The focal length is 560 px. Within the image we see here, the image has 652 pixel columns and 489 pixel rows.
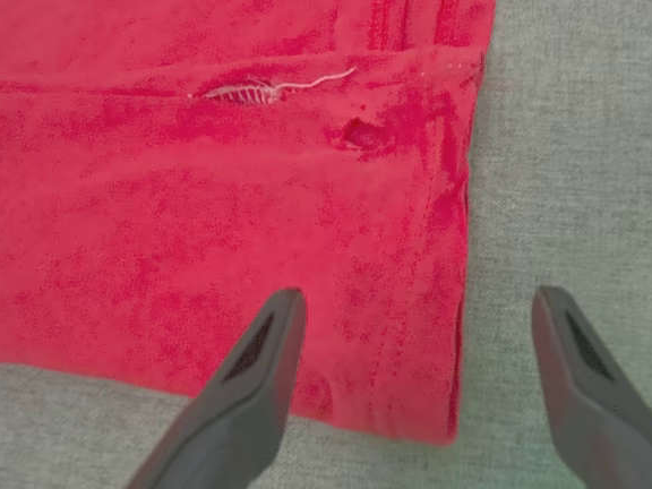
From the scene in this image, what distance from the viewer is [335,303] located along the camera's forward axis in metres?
0.14

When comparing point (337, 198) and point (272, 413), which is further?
point (337, 198)

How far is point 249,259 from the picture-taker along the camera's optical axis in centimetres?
15.2

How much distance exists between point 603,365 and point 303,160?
0.314ft

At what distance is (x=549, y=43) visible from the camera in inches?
6.18

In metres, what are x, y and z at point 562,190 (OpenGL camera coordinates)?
(0.063, 0.014, -0.142)

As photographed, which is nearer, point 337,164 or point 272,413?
point 272,413

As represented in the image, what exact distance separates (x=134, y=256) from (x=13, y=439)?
0.201 ft

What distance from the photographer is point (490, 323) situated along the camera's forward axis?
0.14 meters

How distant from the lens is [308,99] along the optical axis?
15.5cm

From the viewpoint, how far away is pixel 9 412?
0.17 m

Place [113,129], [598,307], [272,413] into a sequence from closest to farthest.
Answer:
[272,413]
[598,307]
[113,129]

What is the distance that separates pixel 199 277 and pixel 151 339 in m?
0.02

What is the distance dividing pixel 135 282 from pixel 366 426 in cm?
7.3

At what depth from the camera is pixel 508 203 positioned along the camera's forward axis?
5.71 inches

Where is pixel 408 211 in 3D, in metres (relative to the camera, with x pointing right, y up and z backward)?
(0.021, 0.008, -0.140)

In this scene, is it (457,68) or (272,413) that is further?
(457,68)

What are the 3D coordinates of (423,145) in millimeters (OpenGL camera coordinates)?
(26, 26, -144)

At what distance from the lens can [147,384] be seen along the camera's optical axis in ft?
0.51

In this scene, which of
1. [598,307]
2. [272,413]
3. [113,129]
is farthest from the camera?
[113,129]

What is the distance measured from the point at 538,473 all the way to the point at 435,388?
0.101ft

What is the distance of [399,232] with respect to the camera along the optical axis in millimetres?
140

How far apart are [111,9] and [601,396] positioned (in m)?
0.19
